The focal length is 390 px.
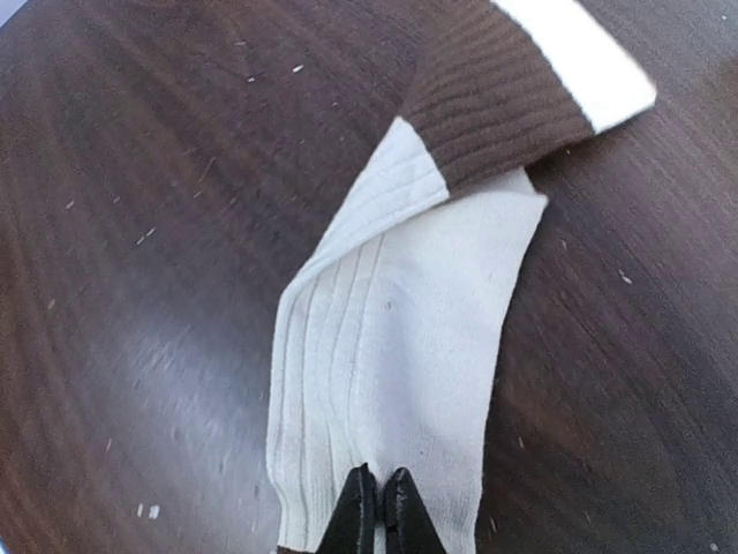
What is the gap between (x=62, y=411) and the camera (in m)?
0.124

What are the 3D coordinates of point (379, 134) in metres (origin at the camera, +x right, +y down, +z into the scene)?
(0.002, -0.054, 0.144)

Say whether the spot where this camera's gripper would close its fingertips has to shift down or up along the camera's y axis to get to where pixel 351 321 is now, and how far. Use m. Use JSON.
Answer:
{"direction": "up", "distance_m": 0.041}

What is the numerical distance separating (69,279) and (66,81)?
140 millimetres

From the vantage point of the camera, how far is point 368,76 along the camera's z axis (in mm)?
151

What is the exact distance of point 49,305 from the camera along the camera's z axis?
0.136m

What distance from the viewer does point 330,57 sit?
0.156 meters

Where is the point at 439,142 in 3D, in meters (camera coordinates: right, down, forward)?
(0.021, -0.043, 0.120)

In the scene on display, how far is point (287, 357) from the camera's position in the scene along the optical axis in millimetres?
116

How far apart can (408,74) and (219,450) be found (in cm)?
16.4

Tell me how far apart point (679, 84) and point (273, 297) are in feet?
0.740

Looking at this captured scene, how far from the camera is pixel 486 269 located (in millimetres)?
115

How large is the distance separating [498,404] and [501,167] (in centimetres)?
7.7

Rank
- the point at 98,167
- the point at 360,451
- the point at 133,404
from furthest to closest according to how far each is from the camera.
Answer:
the point at 98,167
the point at 133,404
the point at 360,451

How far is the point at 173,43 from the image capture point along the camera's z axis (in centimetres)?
16.7

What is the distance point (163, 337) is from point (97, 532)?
9.6 centimetres

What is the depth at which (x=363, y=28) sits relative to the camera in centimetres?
15.9

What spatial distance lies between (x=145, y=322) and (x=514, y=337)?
134 mm

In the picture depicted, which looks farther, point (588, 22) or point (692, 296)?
point (588, 22)

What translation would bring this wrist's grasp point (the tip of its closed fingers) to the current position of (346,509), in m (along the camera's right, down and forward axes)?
(-0.008, -0.006, -0.021)

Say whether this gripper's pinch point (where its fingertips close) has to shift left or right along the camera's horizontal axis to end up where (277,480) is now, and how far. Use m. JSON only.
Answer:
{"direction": "left", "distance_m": 0.034}

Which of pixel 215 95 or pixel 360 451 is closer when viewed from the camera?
pixel 360 451

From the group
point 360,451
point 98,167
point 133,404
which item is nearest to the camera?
point 360,451

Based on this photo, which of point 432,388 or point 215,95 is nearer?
point 432,388

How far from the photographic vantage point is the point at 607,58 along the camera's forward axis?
0.149m

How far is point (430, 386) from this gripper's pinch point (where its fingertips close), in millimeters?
31

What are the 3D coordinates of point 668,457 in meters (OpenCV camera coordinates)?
(0.112, 0.070, 0.108)
